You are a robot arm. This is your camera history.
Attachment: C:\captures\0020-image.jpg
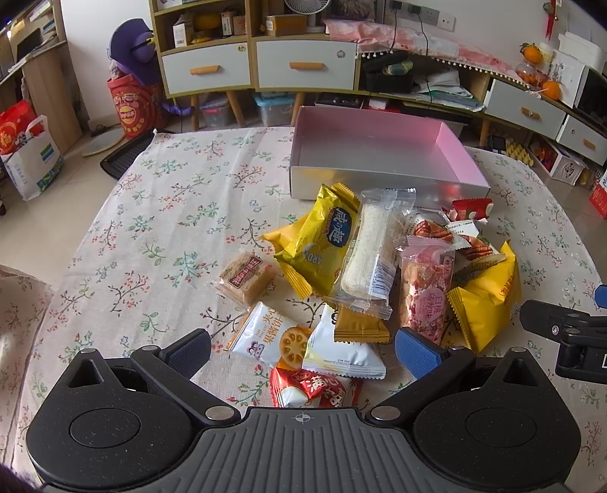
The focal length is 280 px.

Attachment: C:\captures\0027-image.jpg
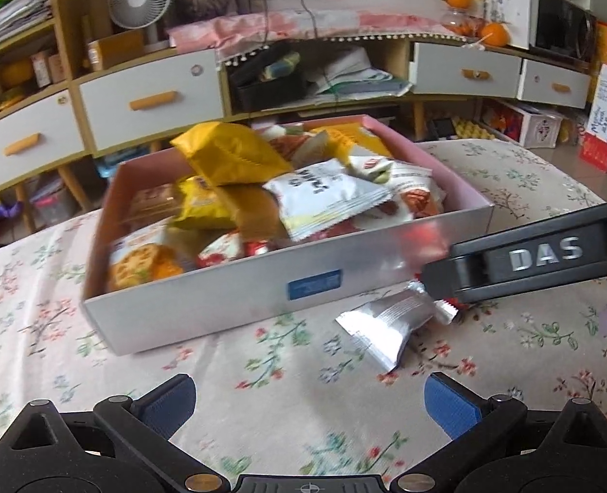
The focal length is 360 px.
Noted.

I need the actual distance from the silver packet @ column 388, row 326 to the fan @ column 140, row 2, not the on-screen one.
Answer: Around 40.7 inches.
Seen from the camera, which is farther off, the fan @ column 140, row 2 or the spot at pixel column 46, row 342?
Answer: The fan @ column 140, row 2.
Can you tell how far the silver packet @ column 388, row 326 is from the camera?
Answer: Around 6.9 inches.
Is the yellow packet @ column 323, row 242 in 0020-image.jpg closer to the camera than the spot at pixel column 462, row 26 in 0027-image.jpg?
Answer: Yes.
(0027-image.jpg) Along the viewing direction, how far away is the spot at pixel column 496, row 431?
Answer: Around 2.7 inches.
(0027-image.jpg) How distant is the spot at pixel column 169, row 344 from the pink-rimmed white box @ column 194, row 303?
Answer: Around 1.5 inches.
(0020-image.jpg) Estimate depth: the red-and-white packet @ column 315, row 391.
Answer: Around 6.5 inches.
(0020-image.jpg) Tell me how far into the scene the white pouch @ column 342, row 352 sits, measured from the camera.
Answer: Around 8.0 inches.
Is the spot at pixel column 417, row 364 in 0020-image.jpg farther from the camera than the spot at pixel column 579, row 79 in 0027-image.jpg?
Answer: No.
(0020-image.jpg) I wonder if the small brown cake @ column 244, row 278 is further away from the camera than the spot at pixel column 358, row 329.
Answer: Yes.
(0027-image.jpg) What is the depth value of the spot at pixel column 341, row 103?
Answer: Around 37.8 inches.
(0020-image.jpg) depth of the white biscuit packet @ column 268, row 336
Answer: Around 8.6 inches.
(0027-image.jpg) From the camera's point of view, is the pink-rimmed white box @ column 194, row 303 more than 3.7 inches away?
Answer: Yes.
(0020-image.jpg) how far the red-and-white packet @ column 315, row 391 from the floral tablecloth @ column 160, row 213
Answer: Around 11.4 inches.
